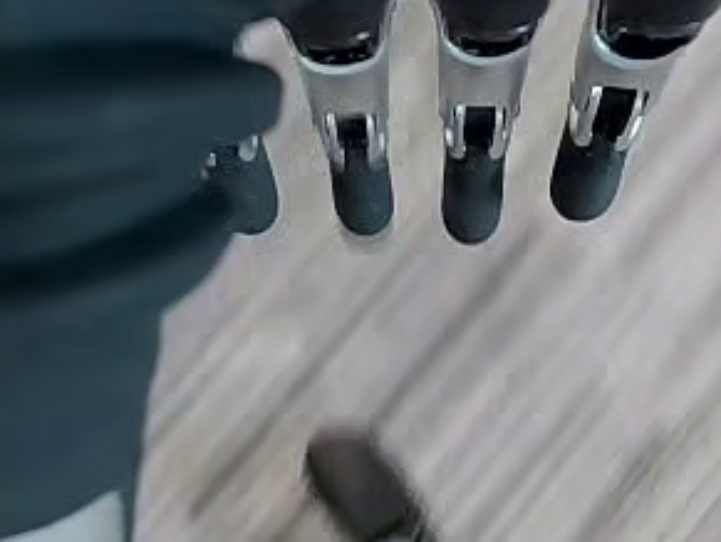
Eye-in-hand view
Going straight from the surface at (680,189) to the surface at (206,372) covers 0.399 metres.
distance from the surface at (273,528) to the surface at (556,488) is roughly 0.217 metres
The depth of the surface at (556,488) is 0.567 metres.
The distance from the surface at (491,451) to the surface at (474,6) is 0.509 metres.
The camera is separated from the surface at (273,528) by 0.573 metres.
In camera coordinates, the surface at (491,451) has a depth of 0.577 metres.
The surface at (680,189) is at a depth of 0.623 metres.
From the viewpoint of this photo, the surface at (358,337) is 0.610 metres away.
